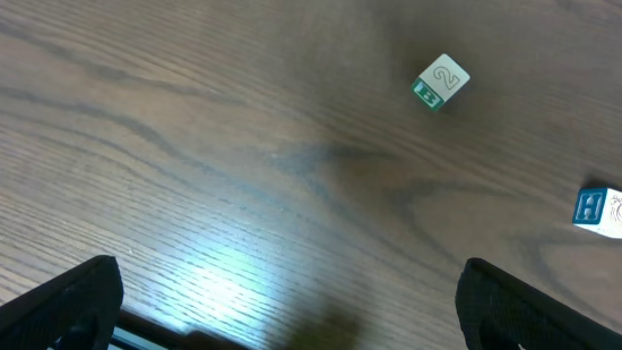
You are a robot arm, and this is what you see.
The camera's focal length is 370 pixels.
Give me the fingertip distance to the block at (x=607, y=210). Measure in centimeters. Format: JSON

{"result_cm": 29.7}

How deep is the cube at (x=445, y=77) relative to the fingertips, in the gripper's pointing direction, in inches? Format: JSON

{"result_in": 8.6}

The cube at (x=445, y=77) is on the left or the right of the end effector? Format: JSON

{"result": "right"}

